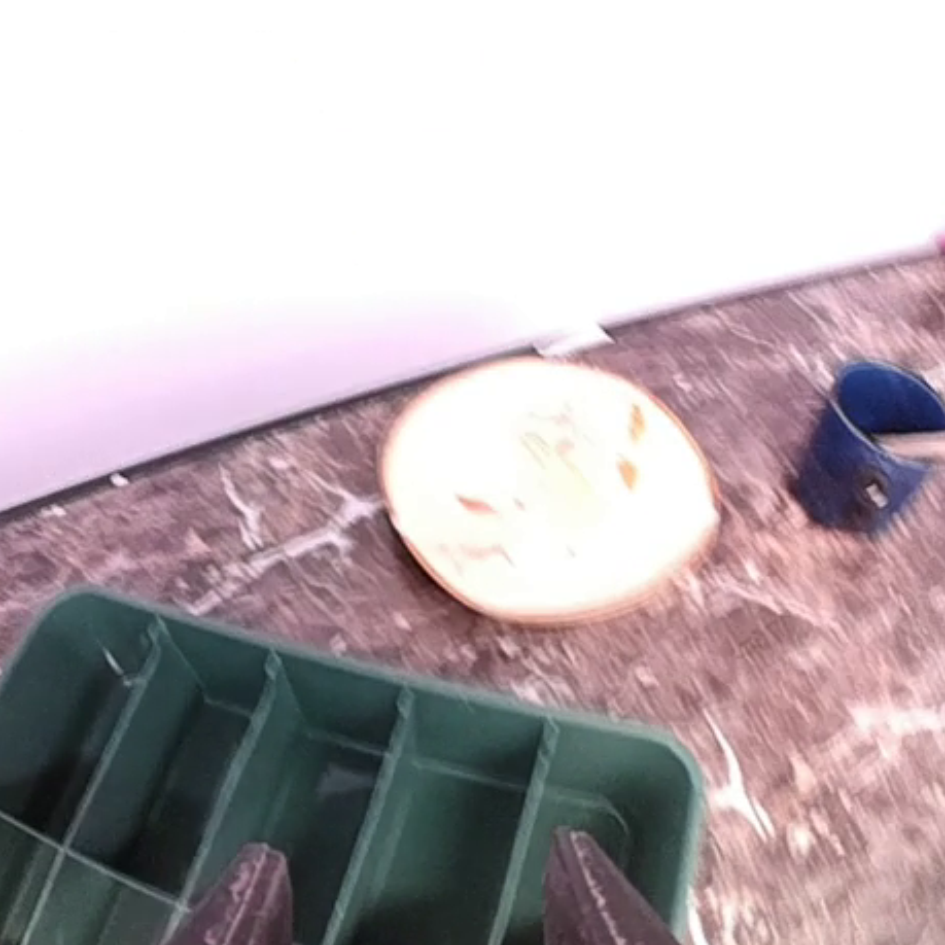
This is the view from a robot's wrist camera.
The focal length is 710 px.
[request] Is the dark blue mug located at (855, 484) leftwards compared to the claw? Yes or no?
[reply] No.
[request] Distance of the dark blue mug located at (855, 484) from the lens, in cm? Digits only.
[reply] 35.7
[request] am I lined up on the cream oval plate located at (548, 493) to within 5 cm
Yes or no?
[reply] No.
[request] Tell me the along-axis distance from the gripper's tips to the cream oval plate located at (548, 493). Use cm. Digits only.
[reply] 32.5
[request] Left of the end effector or right of it, where's the green compartment tray located at (151, 740)?
[reply] left
[request] What's the distance to the green compartment tray located at (151, 740) from the camera position, in cm? Digits only.
[reply] 30.9
